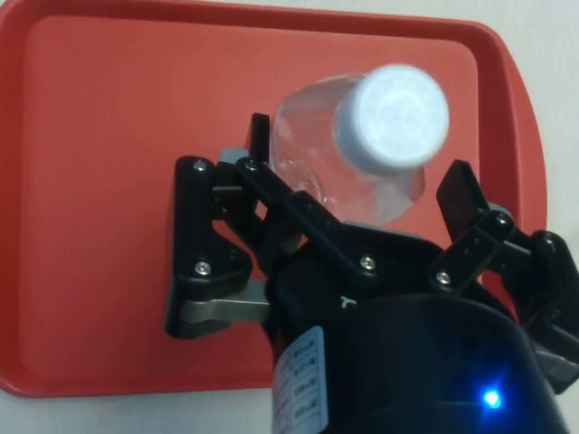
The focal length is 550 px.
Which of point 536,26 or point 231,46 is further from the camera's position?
point 536,26

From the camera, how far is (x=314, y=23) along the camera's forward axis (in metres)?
0.40

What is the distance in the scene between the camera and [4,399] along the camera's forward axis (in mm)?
357

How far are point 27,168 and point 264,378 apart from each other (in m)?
0.21

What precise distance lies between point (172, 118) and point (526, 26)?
28.4 centimetres

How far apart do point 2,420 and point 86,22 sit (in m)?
0.27

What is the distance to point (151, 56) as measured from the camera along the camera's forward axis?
385 mm

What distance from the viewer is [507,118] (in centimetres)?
40.3

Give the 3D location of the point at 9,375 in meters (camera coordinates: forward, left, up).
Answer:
(0.351, 0.178, -0.094)

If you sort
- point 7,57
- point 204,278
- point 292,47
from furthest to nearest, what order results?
point 292,47 > point 7,57 > point 204,278

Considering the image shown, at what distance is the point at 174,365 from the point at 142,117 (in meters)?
0.17

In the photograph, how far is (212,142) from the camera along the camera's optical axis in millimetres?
388

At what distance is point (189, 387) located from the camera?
0.37 meters

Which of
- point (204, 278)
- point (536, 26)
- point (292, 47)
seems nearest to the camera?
point (204, 278)

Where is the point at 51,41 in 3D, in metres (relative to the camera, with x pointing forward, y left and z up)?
(0.375, 0.162, 0.125)

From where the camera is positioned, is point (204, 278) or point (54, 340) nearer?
point (204, 278)

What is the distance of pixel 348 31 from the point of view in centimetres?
40.7

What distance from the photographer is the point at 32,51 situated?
0.37 m

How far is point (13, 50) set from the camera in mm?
363

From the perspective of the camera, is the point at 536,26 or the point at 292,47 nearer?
the point at 292,47

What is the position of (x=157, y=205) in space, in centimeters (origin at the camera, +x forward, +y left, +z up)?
(38.0, 9.2, 1.5)

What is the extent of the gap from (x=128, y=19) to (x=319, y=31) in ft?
0.44

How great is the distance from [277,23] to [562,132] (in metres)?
0.24
